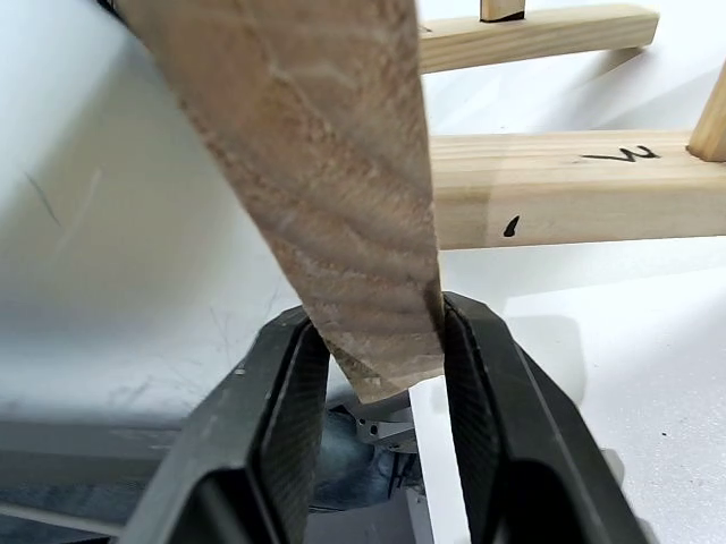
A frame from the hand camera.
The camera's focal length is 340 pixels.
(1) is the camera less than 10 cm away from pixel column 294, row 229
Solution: Yes.
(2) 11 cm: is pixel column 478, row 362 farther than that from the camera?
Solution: No.
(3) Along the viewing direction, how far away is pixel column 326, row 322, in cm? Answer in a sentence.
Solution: Along the camera's viewing axis, pixel column 326, row 322 is 7.4 cm out.
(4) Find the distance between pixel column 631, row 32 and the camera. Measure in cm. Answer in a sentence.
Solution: Relative to the camera, pixel column 631, row 32 sits at a depth of 20.5 cm.
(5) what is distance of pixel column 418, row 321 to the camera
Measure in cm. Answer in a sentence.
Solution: Pixel column 418, row 321 appears at a camera distance of 7.8 cm.
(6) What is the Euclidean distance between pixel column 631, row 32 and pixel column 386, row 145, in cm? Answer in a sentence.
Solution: A straight line from pixel column 631, row 32 to pixel column 386, row 145 would be 25.2 cm long.
